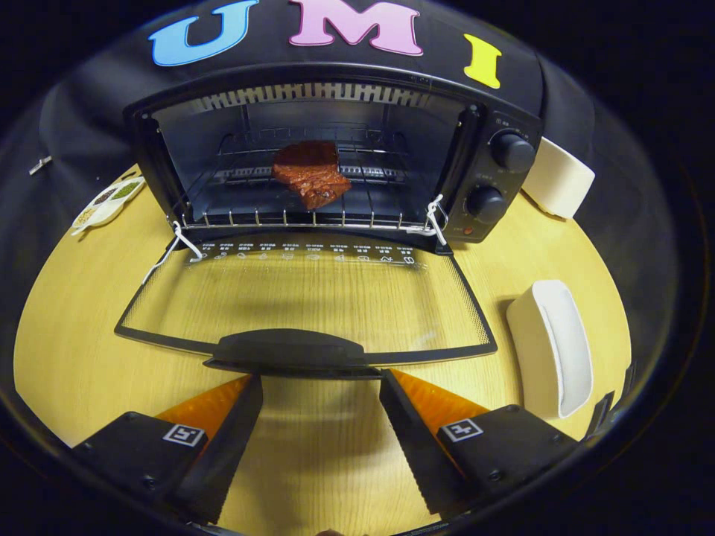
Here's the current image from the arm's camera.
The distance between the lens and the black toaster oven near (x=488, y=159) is 6 inches.
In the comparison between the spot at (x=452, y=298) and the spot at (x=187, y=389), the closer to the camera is the spot at (x=187, y=389).
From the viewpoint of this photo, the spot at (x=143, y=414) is 4 inches away.
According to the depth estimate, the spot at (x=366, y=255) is 10 inches from the camera.
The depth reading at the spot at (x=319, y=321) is 7 inches.
